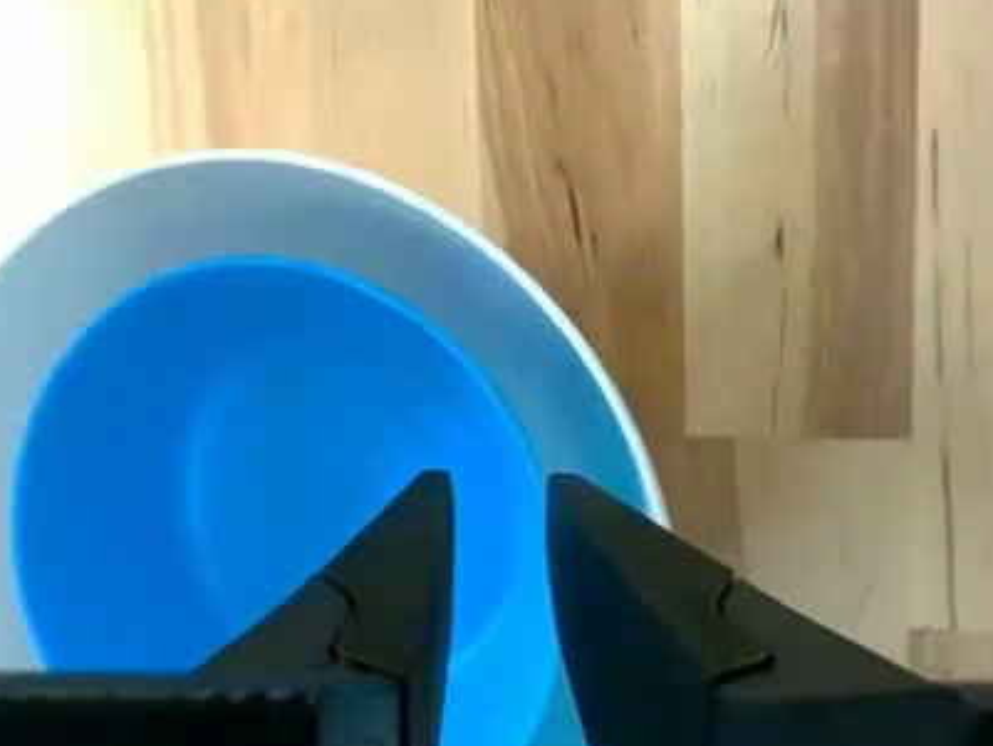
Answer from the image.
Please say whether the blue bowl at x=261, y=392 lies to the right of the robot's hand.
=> No
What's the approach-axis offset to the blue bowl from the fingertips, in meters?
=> About 0.083 m
